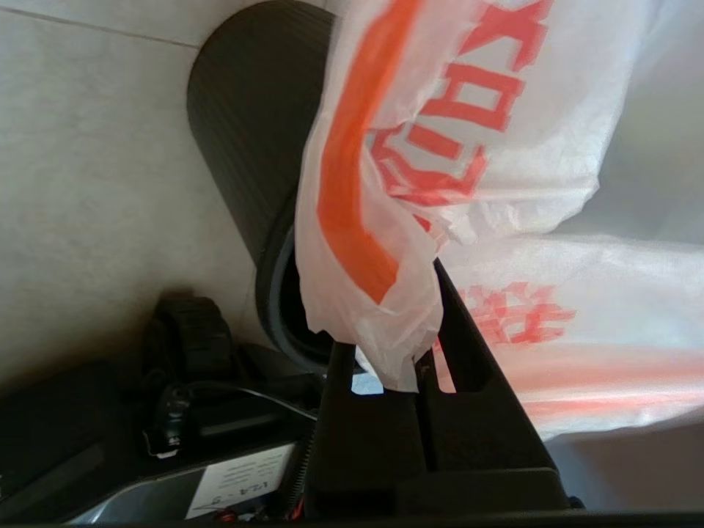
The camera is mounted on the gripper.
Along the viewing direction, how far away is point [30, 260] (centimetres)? 46.8 cm
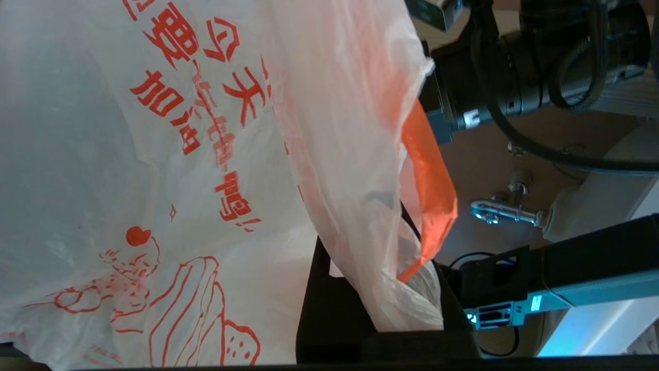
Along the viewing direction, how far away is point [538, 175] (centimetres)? 85.4 cm
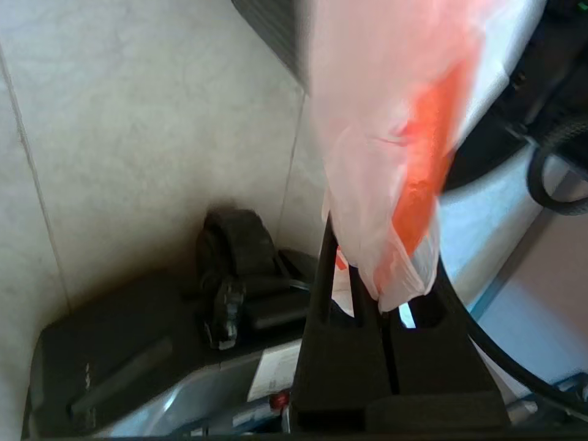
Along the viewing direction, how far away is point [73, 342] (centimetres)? 44.9 cm
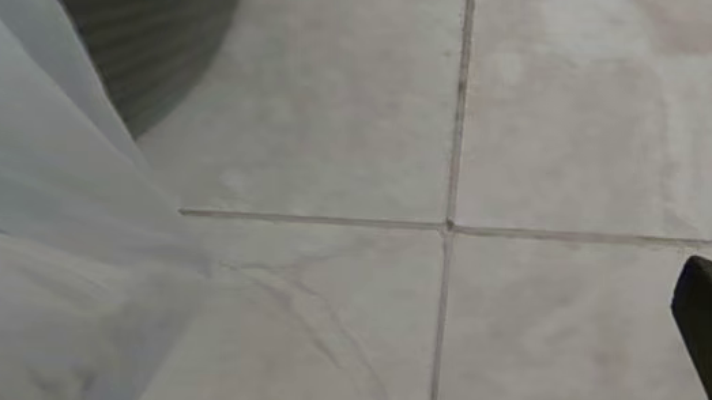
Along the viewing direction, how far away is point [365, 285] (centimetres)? 39.7 cm
